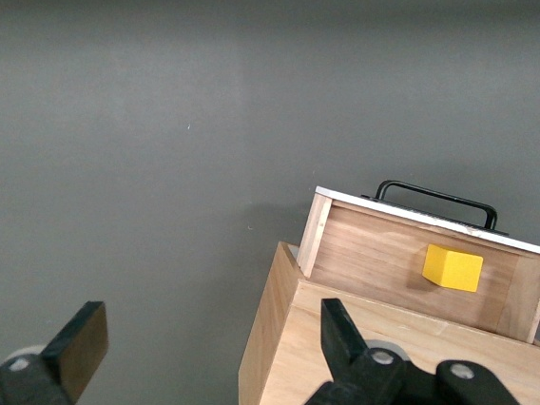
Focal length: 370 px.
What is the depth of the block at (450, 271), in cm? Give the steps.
Real size ≈ 5.1 cm
Endpoints: (447, 288), (456, 250)
Apparent size = sqrt((456 - 447)^2 + (288 - 250)^2) = 39 px
Depth = focal length * real size / apparent size = 370 * 5.1 / 39 = 48.4 cm
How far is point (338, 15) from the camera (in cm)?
61.5
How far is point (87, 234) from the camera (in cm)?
64.7
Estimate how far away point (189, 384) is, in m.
0.672
